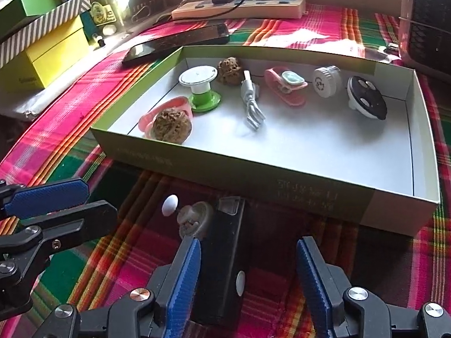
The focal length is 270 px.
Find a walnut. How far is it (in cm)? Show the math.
Position in the image: (172, 125)
Edge pixels: (153, 121), (191, 129)
Apparent size = √((191 − 153)² + (129 − 121)²) = 39 px
Real size ≈ 2.9 cm
Depth = focal length × real size / apparent size = 270 × 2.9 / 39 = 20.1 cm
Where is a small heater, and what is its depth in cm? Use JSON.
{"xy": [433, 16], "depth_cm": 18.6}
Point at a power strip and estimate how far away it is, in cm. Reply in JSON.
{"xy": [282, 6], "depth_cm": 37.5}
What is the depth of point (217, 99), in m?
0.234
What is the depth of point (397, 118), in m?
0.197
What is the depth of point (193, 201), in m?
0.172
